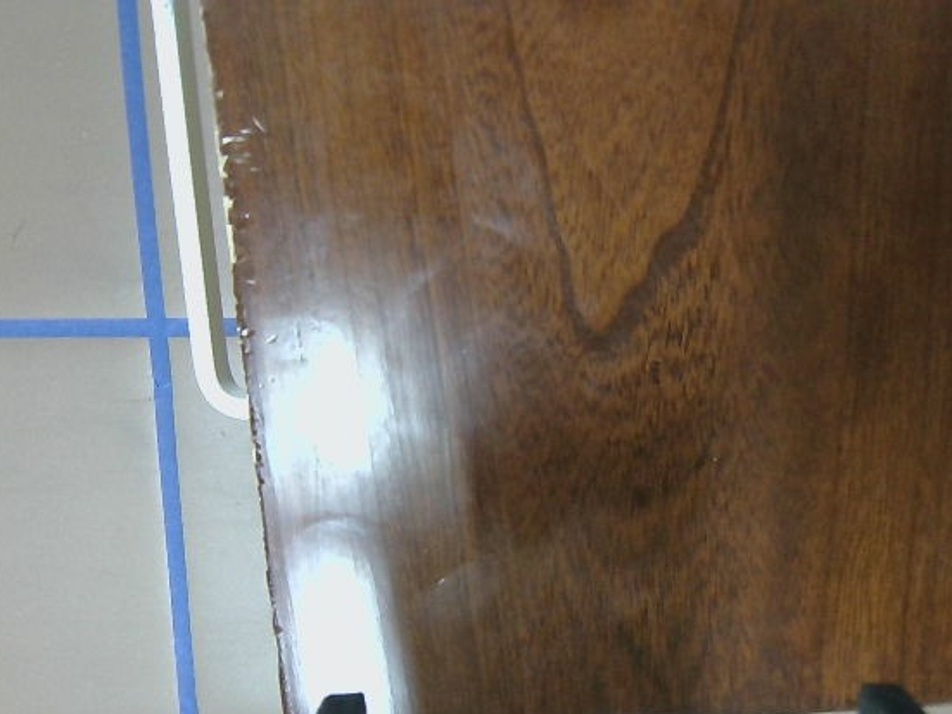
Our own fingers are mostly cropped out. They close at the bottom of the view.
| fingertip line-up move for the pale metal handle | Left 13.3 centimetres and up 15.4 centimetres |
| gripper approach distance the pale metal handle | 11.8 centimetres |
